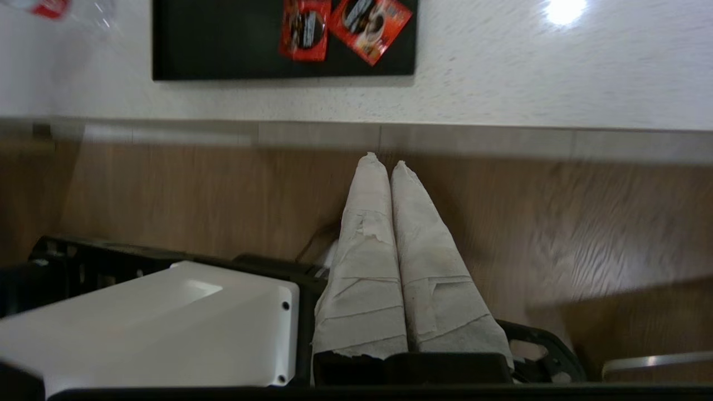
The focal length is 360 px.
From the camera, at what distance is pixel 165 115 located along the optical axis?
48.3cm

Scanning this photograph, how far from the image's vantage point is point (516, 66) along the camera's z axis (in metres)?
0.321

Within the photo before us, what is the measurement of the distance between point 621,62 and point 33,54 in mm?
794

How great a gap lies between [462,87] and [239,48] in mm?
264

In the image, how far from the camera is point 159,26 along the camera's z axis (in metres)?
0.463

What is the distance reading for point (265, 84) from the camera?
418 millimetres

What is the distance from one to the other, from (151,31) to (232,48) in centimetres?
13.3

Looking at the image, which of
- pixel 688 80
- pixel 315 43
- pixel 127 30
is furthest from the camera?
pixel 127 30

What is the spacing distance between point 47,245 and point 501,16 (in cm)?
72.7

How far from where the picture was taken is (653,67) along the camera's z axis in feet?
0.933

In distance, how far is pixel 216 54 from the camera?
1.432ft

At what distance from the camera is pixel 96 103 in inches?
20.86

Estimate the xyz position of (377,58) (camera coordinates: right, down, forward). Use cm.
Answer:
(1.9, -14.7, 36.6)

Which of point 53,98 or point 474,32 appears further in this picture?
point 53,98

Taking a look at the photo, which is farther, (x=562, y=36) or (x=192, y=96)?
(x=192, y=96)

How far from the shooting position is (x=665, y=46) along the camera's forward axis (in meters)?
0.280

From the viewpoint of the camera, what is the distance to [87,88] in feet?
1.746

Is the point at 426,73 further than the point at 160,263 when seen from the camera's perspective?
No

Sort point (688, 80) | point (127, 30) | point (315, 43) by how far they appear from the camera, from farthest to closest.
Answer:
point (127, 30), point (315, 43), point (688, 80)

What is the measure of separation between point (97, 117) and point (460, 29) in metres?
0.525

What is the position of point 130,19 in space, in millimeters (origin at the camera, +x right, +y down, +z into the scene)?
(-310, -250, 483)

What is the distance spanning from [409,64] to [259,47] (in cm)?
17.9

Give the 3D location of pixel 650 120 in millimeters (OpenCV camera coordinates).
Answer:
(238, -67, 288)
